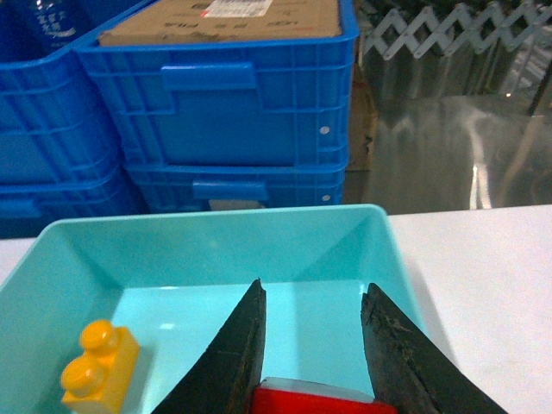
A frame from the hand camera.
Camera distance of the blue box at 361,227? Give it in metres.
0.323m

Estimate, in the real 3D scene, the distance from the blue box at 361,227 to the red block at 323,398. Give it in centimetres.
26.4cm

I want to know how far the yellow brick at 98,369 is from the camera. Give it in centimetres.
26.4cm

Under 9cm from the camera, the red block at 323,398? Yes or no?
yes

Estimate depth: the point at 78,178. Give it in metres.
0.457m

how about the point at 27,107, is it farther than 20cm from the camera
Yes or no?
yes

